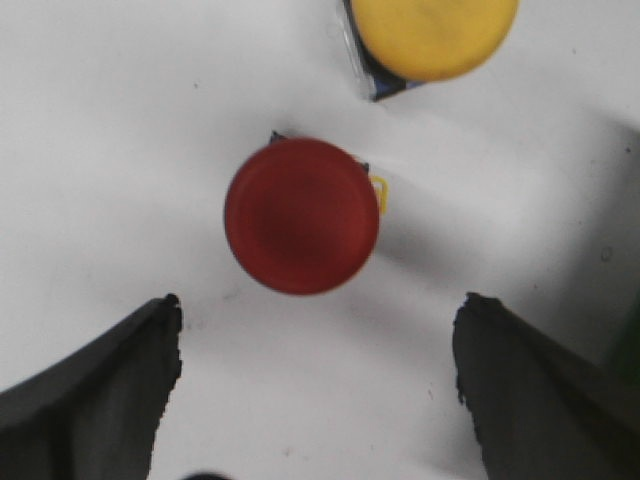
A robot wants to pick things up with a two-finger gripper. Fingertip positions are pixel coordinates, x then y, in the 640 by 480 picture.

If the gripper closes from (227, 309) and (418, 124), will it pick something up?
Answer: Yes

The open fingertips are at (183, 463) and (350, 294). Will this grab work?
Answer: No

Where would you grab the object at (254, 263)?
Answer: [[201, 202], [404, 205]]

